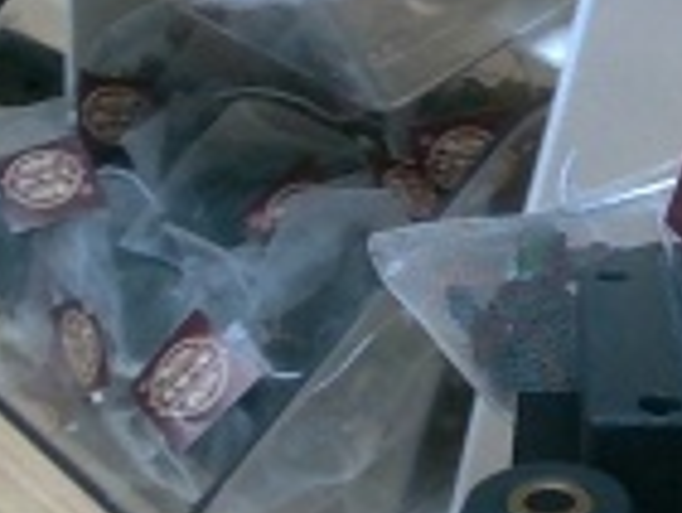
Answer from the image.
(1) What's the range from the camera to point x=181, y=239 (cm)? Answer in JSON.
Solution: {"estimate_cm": 22.7}
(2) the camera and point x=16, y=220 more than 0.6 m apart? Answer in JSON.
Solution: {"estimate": false}
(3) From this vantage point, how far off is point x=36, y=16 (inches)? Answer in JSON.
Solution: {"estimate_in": 10.4}
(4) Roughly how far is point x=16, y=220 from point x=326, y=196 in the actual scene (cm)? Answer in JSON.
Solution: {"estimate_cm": 8.8}
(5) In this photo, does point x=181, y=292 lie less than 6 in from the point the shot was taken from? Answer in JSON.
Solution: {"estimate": false}
